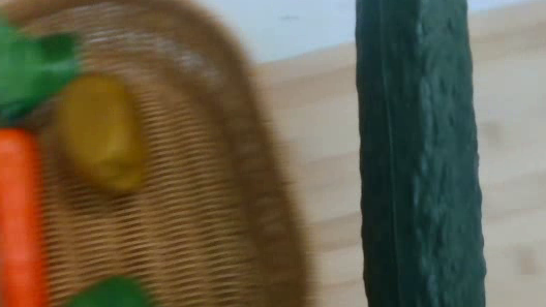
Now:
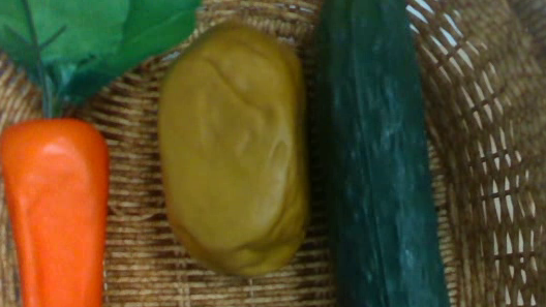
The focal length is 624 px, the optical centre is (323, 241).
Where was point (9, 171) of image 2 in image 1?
out of view
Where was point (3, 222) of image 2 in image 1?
out of view
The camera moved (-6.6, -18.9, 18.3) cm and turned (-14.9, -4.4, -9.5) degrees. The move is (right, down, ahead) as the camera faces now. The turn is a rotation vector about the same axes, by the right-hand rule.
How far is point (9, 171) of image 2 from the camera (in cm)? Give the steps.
Same point in image 1: out of view, so can't triangulate
Depth ~ 23.3 cm
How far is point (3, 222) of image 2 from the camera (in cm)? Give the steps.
Same point in image 1: out of view, so can't triangulate
Depth ~ 26.1 cm
